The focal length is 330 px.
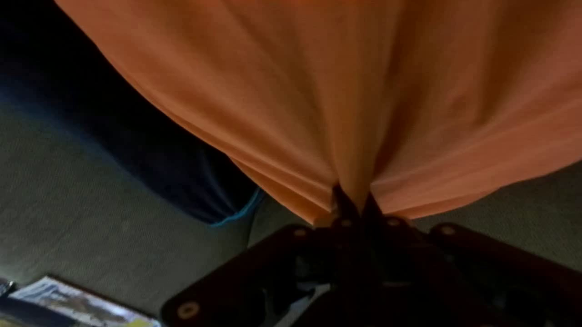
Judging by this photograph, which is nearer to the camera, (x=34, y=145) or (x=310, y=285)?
(x=310, y=285)

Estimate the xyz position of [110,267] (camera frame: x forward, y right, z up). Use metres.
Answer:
(0.483, -0.264, -0.148)

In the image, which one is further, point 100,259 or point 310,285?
point 100,259

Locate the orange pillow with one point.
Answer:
(282,91)

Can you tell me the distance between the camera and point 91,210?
17.70 inches

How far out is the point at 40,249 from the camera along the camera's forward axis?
438mm

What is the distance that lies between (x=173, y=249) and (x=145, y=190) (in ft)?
0.349

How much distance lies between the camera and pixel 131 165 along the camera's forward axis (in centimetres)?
39.5

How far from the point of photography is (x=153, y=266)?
0.510 m

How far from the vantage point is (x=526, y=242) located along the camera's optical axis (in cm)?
31.9

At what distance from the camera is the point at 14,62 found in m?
0.304

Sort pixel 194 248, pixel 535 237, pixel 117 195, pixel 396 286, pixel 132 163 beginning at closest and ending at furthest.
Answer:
pixel 396 286 → pixel 535 237 → pixel 132 163 → pixel 117 195 → pixel 194 248

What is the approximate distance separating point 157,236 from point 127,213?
0.056 metres

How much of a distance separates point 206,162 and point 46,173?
0.206m

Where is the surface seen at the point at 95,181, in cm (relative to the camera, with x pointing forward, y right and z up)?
(44.3, -26.1, -2.1)

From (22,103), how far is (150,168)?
5.36 inches

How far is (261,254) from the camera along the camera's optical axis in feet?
0.349

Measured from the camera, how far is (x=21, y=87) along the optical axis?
0.320 m
